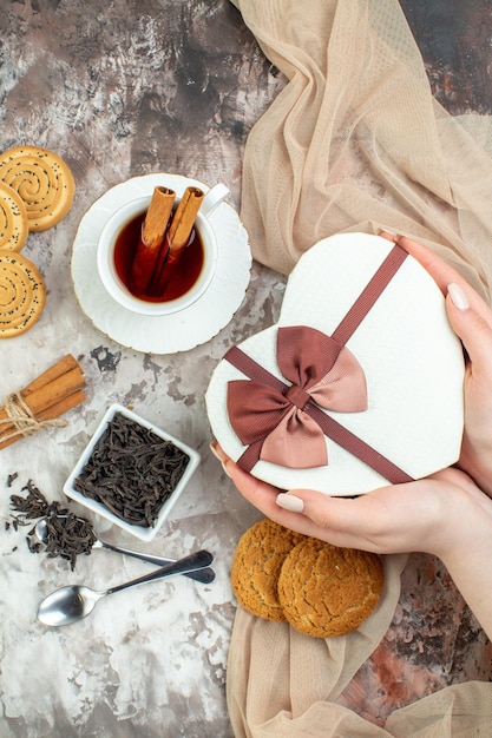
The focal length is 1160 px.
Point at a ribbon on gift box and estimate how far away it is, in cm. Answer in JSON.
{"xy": [309, 391], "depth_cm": 81.7}
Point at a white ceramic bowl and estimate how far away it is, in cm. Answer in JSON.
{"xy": [104, 509], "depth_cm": 88.7}
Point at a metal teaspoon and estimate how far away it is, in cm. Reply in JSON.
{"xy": [148, 558], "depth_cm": 91.5}
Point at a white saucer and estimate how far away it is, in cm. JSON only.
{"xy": [169, 324], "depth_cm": 89.8}
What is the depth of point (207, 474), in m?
0.930
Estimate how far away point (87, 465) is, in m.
0.898
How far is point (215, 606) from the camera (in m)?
0.921
